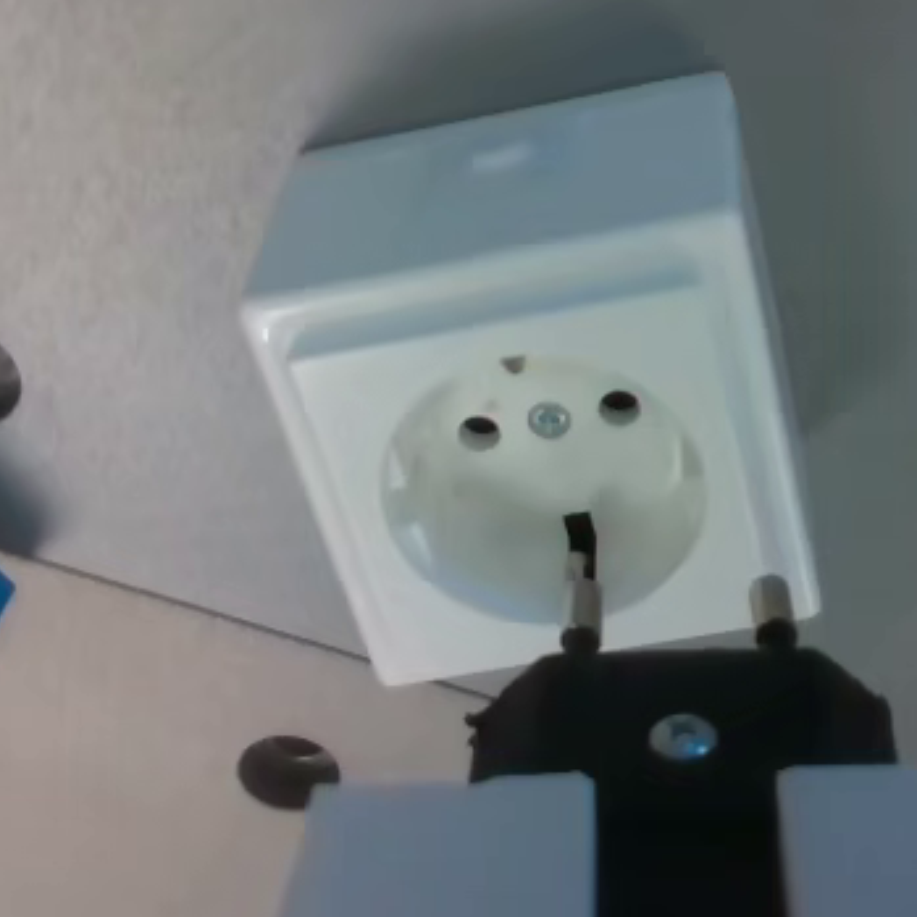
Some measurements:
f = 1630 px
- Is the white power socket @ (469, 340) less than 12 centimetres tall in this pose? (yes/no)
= yes
